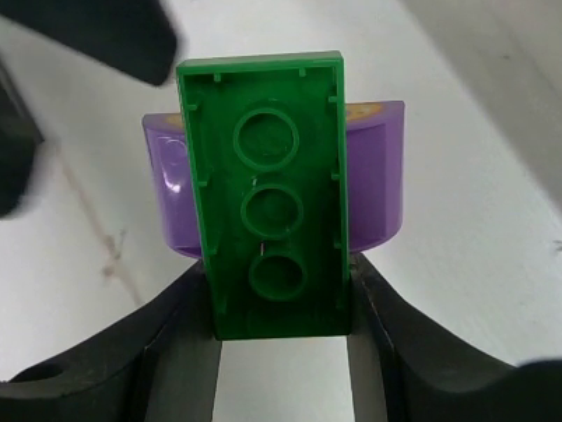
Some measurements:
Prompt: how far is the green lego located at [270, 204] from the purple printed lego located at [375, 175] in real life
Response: 0.026 meters or so.

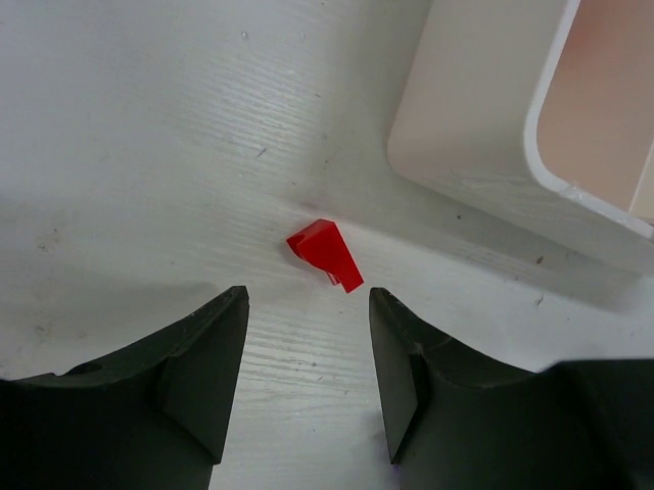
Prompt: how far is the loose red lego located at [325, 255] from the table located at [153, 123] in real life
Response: 0.084 meters or so.

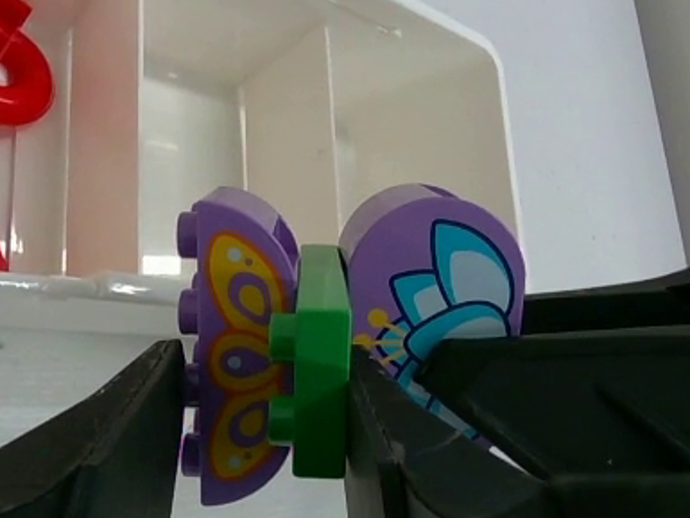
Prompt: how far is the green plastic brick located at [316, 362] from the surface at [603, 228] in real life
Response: 0.511 meters or so.

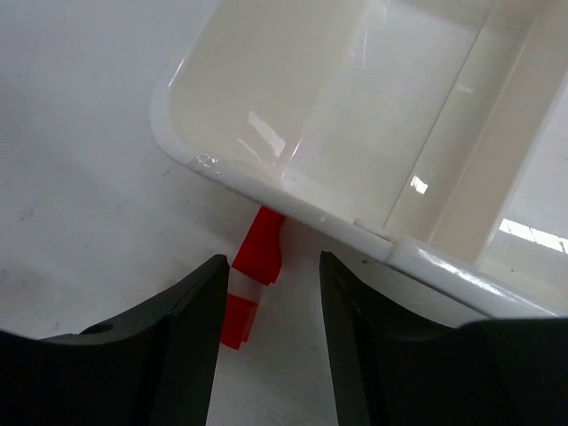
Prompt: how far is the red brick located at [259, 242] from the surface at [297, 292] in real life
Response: 0.030 meters or so.

